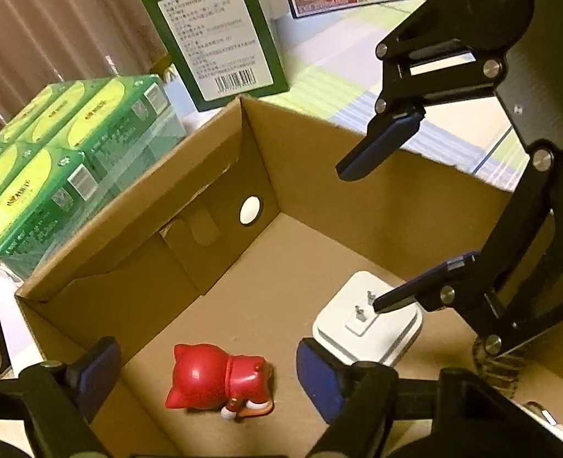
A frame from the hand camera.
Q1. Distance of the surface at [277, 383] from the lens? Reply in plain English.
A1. Relative to the camera, the surface at [277, 383] sits at a depth of 27.9cm.

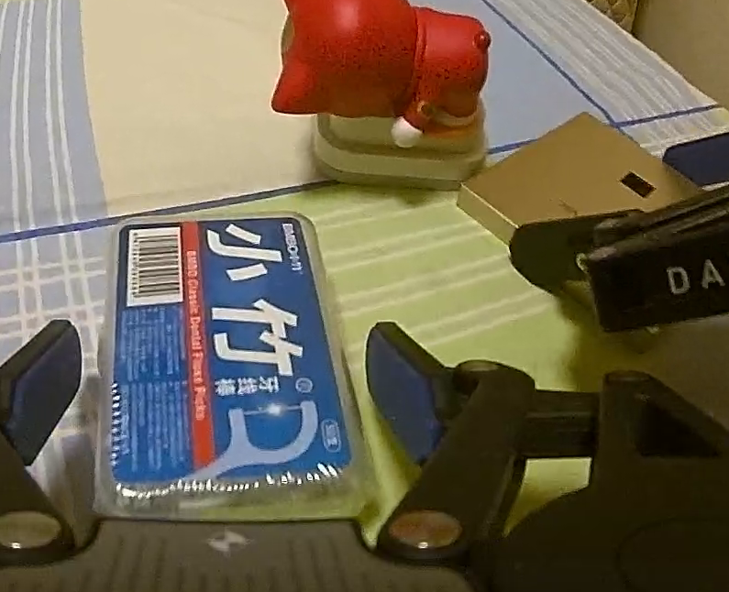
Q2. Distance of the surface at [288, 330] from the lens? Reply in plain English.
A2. Relative to the camera, the surface at [288, 330] sits at a depth of 14.3cm.

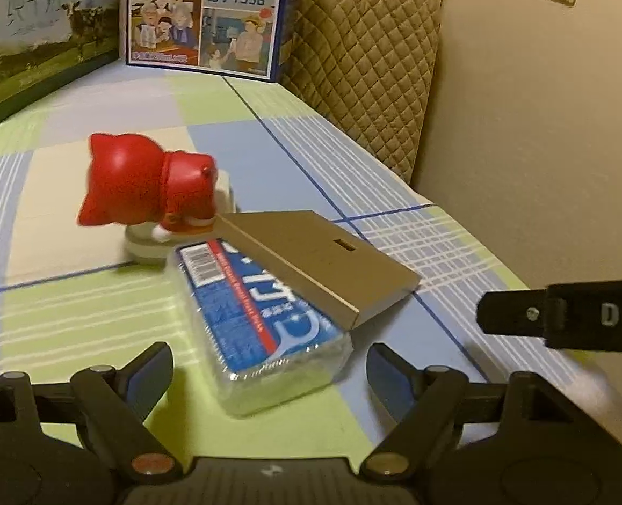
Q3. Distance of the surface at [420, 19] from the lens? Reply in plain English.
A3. Relative to the camera, the surface at [420, 19] sits at a depth of 65.5cm.

